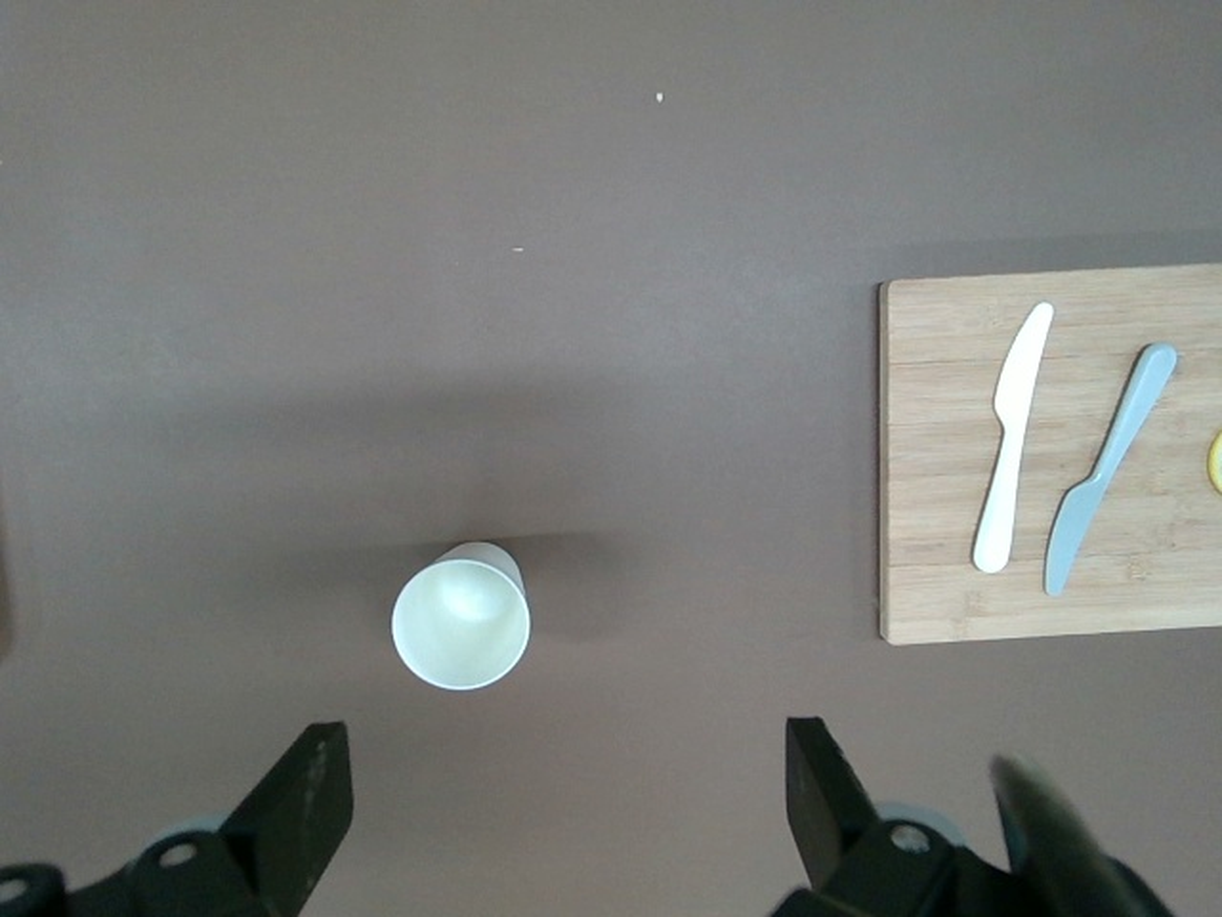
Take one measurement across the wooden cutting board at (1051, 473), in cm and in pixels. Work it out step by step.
Real size ≈ 23.6 cm
Endpoints: (1051, 274), (1051, 633)
Size in the image = 633 - 274 = 359 px
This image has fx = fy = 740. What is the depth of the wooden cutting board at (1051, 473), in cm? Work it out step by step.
Depth = focal length * real size / size in the image = 740 * 23.6 / 359 = 48.6 cm
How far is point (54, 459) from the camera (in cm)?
47.3
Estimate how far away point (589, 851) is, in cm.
51.6
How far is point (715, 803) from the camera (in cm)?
51.3
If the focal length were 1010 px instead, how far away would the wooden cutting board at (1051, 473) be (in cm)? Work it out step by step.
Depth = focal length * real size / size in the image = 1010 * 23.6 / 359 = 66.4 cm
